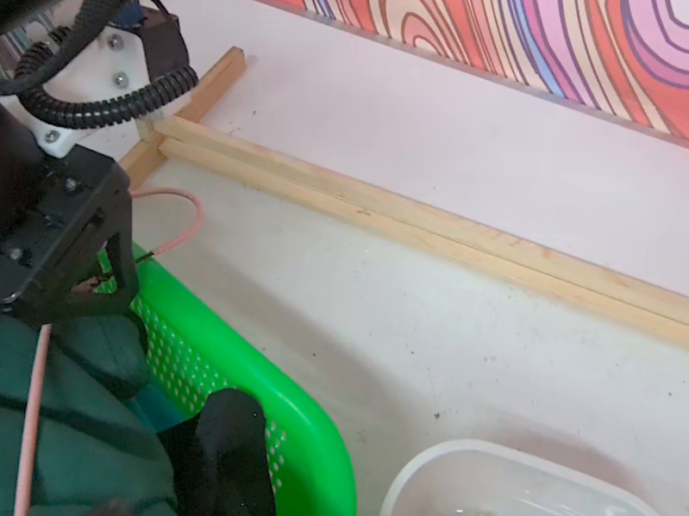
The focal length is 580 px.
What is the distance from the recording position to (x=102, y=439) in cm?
28.3

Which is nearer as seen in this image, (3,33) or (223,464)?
(3,33)

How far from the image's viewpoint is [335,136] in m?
0.559

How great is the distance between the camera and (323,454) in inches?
11.61

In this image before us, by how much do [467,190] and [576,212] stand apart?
10.0cm

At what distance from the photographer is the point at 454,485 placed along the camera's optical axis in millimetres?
344

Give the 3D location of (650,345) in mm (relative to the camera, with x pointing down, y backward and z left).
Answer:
(62, -425, -236)

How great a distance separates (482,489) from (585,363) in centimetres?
13.3

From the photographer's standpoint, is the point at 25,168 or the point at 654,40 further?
the point at 654,40

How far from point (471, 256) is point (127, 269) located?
9.82 inches

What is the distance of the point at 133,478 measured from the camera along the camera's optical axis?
243 millimetres

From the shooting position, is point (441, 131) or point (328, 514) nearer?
point (328, 514)

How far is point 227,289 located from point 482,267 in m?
0.199

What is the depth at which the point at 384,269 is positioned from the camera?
0.472 meters

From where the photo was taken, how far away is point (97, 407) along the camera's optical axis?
0.965 feet

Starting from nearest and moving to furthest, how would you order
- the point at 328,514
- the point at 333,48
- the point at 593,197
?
1. the point at 328,514
2. the point at 593,197
3. the point at 333,48

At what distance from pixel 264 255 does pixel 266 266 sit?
1.1cm

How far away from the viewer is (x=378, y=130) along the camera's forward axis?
563 mm

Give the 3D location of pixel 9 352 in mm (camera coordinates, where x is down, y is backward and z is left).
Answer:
(40, -303, 155)

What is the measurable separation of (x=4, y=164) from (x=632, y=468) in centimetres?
38.8

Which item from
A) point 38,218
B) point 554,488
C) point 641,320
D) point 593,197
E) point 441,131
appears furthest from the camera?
point 441,131

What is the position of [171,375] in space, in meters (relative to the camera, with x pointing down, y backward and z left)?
(0.062, -0.362, 0.098)

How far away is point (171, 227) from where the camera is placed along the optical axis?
0.501 metres
